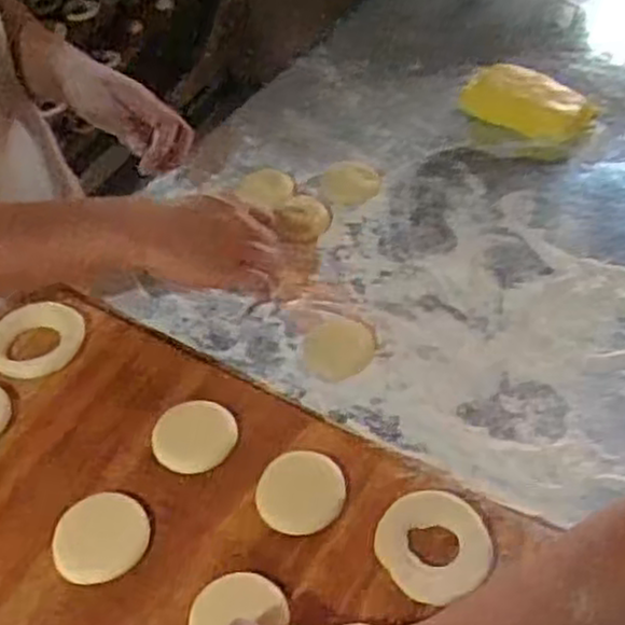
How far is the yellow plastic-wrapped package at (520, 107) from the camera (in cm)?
96.3
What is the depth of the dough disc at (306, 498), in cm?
60.7
